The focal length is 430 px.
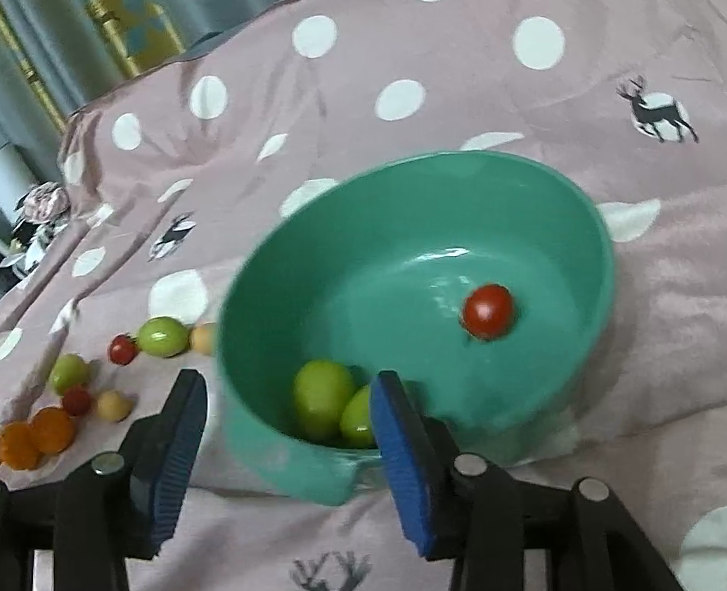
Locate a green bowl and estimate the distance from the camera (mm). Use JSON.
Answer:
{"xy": [430, 161], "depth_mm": 274}

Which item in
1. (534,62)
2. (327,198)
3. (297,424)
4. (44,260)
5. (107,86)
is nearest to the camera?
(297,424)

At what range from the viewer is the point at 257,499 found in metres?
0.189

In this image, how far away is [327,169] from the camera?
490mm

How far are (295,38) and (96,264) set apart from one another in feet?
1.512

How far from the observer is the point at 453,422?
220 mm

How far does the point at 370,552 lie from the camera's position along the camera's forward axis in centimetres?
17.7

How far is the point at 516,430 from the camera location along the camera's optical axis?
13.8cm

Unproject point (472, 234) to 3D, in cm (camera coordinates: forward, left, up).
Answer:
(28.5, -7.4, 4.0)

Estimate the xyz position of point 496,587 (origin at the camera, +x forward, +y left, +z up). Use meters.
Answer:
(0.052, -0.022, -0.043)

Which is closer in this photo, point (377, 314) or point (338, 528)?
point (338, 528)

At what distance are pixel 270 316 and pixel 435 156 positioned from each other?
5.85 inches

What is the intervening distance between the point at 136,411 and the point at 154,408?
0.019m

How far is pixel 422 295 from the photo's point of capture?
29.2 centimetres

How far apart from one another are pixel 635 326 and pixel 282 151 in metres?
0.484

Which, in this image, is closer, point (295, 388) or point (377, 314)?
point (295, 388)

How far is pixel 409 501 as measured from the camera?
82mm

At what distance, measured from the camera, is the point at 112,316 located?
400 mm

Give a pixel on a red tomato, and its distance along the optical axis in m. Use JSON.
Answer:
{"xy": [488, 311], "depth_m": 0.240}
